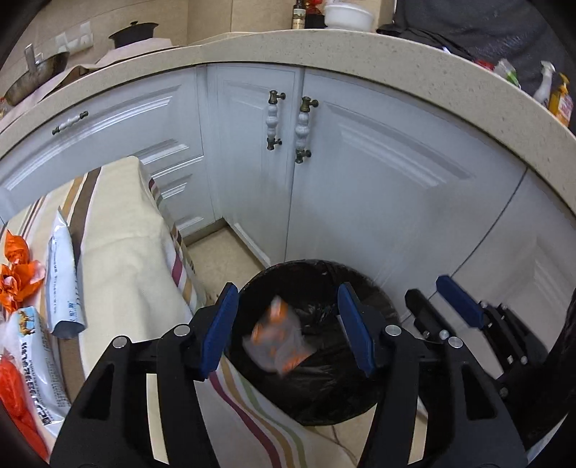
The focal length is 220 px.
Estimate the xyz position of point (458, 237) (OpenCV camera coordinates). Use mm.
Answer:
(214, 5, 221)

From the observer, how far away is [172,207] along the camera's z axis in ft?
2.350

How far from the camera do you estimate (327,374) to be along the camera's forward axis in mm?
320

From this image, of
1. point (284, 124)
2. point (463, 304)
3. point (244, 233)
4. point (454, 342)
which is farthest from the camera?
point (244, 233)

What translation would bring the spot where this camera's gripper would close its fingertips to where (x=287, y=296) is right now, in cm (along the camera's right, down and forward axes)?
(-0.2, 8.4, 27.1)

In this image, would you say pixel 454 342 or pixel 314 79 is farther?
pixel 314 79

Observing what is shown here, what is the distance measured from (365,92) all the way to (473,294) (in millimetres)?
309

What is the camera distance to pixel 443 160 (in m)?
0.199

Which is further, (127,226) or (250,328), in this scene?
(250,328)

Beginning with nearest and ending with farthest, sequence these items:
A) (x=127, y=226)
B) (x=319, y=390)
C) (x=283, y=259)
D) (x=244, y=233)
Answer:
1. (x=127, y=226)
2. (x=319, y=390)
3. (x=283, y=259)
4. (x=244, y=233)

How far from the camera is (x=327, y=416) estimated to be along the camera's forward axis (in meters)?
0.205

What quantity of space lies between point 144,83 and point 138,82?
0.019m

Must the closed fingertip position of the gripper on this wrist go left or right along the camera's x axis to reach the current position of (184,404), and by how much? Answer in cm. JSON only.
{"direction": "left", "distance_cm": 2.9}

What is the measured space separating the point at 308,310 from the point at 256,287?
13.8cm

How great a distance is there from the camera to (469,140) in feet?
0.528

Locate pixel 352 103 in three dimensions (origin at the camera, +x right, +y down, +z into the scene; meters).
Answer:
(0.086, -0.173, 0.254)

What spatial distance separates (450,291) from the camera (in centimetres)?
13.7

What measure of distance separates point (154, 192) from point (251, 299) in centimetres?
25.0

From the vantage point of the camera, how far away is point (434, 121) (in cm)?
18.4

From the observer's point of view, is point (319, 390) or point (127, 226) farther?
point (319, 390)

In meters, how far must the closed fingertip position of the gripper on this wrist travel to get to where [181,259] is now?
0.141

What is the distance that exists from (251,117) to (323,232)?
0.965ft

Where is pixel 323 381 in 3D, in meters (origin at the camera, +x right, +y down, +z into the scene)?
(0.059, 0.252, 0.312)

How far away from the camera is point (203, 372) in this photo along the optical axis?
0.063m

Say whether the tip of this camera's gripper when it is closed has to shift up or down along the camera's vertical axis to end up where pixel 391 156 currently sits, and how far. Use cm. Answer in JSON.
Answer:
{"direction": "up", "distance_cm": 13.3}

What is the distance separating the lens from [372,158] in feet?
0.911

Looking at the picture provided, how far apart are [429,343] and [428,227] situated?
226 mm
